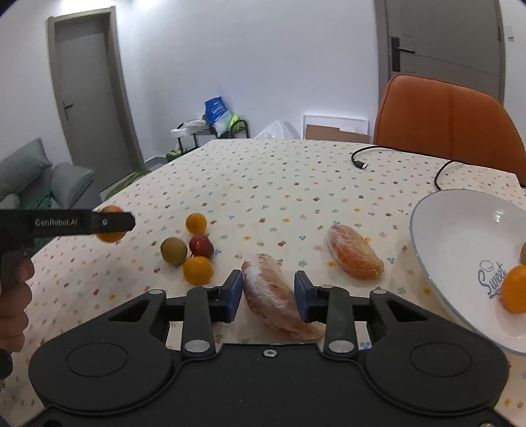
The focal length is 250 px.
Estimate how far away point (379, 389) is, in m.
0.039
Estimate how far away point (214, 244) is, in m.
0.244
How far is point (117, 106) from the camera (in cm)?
212.4
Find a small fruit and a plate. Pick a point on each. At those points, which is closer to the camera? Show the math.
Small fruit: at (196, 221), depth ≈ 25.1 cm
Plate: at (468, 236), depth ≈ 19.4 cm
Compare the depths: 19.4 < 25.1
Answer: plate
